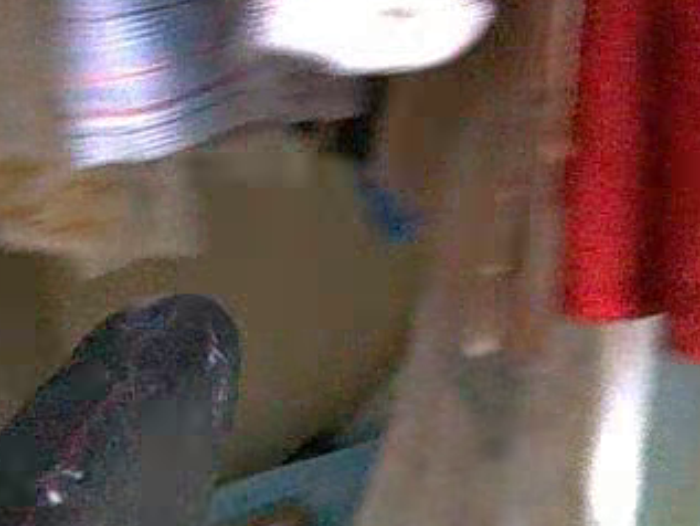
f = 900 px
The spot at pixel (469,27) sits 16.2 cm from the camera.
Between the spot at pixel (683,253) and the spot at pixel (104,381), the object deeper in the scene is the spot at pixel (683,253).
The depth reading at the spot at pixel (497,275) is 18.5 cm.
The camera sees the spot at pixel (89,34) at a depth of 15.6 cm.
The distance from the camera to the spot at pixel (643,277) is 16.1 cm.
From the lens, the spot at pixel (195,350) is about 9.0 cm away.
